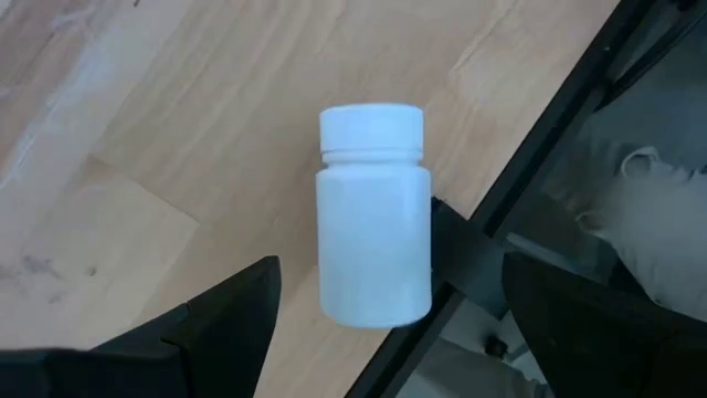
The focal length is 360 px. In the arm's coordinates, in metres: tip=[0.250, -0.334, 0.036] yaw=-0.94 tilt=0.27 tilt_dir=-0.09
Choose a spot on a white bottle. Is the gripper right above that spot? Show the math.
White bottle: at (373, 192)
Going straight down, the gripper lands at: (387, 262)
Error right in the picture ≈ -0.004 m
Error up in the picture ≈ 0.022 m
Picture right, in the arm's axes = (cos(yaw), sin(yaw)) = (cos(-0.94), sin(-0.94)) = (0.590, -0.808)
Picture up, in the arm's axes = (-sin(yaw), cos(yaw)) = (0.808, 0.590)
Move = error right × picture right + error up × picture up = -0.004 × (0.590, -0.808) + 0.022 × (0.808, 0.590) = (0.015, 0.016) m
Target = tip + move = (0.250, -0.334) + (0.015, 0.016) = (0.265, -0.318) m
Length of the move = √(0.015² + 0.016²) = 0.022 m
Lined up (within 0.02 m)? 0.022 ≥ 0.02, so no
